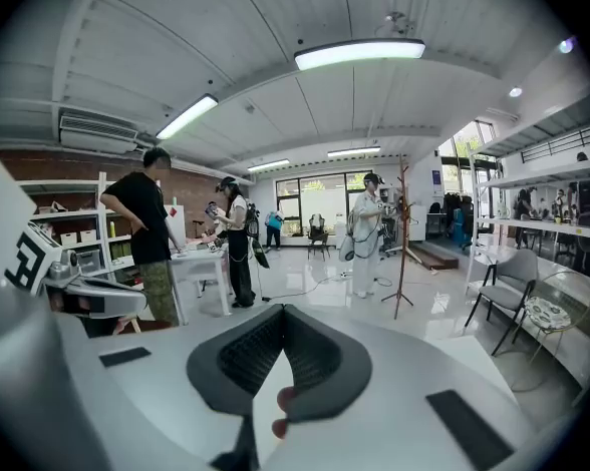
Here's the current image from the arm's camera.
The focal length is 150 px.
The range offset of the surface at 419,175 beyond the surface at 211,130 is 1.44 m.
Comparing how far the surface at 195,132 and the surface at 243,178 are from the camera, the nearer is the surface at 195,132.
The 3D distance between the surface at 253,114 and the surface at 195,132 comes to 1.25 m.
